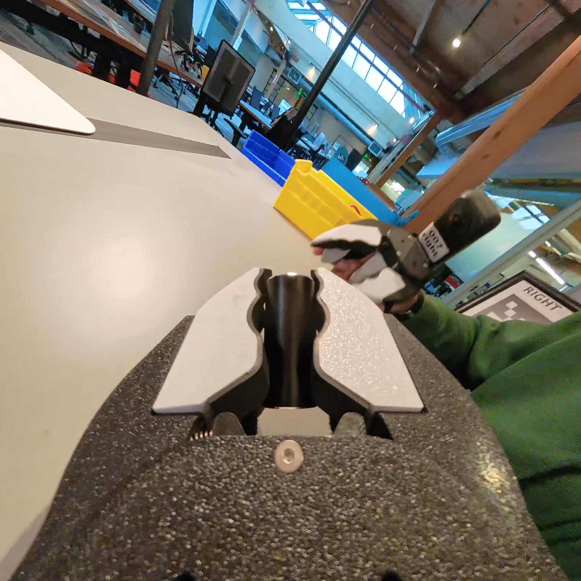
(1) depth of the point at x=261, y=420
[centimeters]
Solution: 17.1
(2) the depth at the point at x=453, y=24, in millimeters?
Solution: 3743
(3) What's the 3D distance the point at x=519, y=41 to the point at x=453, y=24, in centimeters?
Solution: 141.6
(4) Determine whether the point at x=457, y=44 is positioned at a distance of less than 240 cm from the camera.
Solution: no
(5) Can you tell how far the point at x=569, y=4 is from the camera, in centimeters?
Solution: 225.9
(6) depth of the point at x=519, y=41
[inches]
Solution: 114.6
